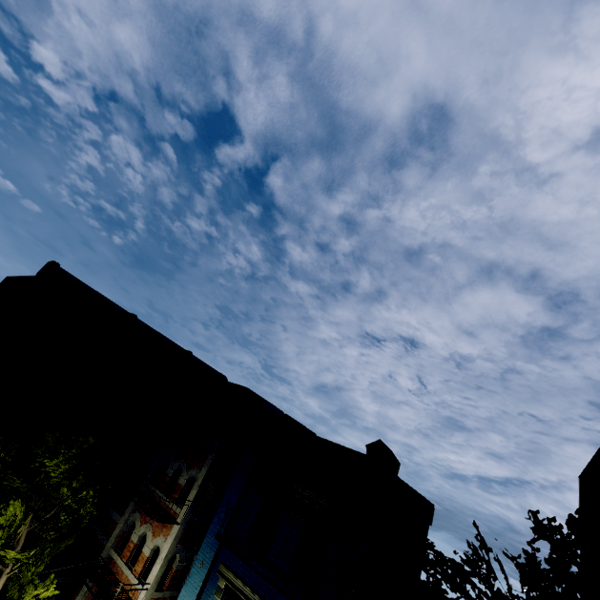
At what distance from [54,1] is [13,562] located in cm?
11411

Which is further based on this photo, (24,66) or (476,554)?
(24,66)

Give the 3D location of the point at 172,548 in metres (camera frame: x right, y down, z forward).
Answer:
(-4.77, 9.21, 11.27)

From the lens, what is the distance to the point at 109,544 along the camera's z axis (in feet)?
40.9

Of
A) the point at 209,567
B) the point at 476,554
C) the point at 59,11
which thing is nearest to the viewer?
the point at 476,554

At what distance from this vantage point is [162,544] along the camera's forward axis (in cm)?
1152

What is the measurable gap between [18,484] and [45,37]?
4420 inches

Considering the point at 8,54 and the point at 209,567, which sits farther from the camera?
the point at 8,54

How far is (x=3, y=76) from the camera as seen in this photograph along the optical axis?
245 ft

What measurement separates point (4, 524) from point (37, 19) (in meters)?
113

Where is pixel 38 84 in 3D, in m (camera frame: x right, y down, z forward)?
(-68.46, -56.55, 79.17)

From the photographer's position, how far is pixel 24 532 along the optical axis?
931 centimetres

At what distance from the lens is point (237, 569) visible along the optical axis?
969cm

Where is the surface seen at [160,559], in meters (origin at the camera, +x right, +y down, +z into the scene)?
(-5.10, 9.43, 11.06)

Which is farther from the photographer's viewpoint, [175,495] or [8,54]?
[8,54]

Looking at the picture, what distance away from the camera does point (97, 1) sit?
252 feet

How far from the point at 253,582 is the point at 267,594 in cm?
60

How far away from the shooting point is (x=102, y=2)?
77450 millimetres

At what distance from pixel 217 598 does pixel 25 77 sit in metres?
116

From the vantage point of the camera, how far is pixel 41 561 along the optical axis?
8.43 metres

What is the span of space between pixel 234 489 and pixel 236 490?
0.10 m

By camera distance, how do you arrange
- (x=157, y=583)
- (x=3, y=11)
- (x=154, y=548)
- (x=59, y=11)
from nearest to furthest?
1. (x=157, y=583)
2. (x=154, y=548)
3. (x=3, y=11)
4. (x=59, y=11)

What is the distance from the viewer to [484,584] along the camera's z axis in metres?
5.72
